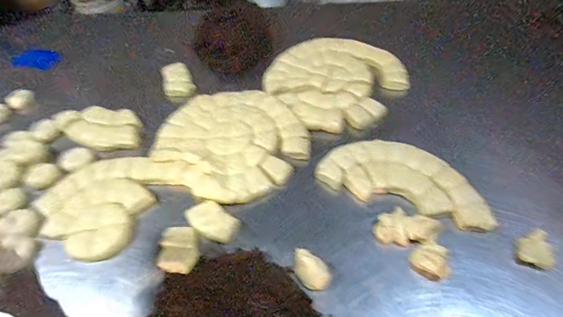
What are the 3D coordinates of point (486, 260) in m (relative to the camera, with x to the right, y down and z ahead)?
(0.346, 0.172, 0.570)

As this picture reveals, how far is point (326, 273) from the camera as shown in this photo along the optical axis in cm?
56.7

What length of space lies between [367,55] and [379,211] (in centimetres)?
46.5

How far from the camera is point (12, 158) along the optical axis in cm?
76.0

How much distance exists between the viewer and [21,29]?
56.00 inches

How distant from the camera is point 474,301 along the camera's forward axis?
21.35 inches

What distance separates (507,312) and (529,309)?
34mm

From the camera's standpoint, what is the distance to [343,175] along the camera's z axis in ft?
2.260

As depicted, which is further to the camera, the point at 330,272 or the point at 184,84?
the point at 184,84

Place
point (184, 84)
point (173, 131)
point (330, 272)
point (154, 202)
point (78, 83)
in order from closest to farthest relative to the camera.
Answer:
point (330, 272), point (154, 202), point (173, 131), point (184, 84), point (78, 83)

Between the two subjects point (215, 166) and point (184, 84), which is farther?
point (184, 84)

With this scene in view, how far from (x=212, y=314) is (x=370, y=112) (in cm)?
55.1

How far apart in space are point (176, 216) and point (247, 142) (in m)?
0.222

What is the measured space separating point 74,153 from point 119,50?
118.2 cm

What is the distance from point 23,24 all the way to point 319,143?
1.463 m

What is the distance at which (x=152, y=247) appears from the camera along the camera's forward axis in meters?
0.652

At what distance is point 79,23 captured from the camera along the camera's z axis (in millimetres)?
1641

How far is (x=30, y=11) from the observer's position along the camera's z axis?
4.815 ft

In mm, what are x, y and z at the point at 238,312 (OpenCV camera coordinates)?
(-68, 239, 526)

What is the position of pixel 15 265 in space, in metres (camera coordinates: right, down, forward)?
(-0.488, 0.196, 0.619)

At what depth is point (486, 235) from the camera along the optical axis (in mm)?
597

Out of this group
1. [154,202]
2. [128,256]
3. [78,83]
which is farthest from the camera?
[78,83]

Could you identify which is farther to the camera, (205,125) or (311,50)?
(311,50)
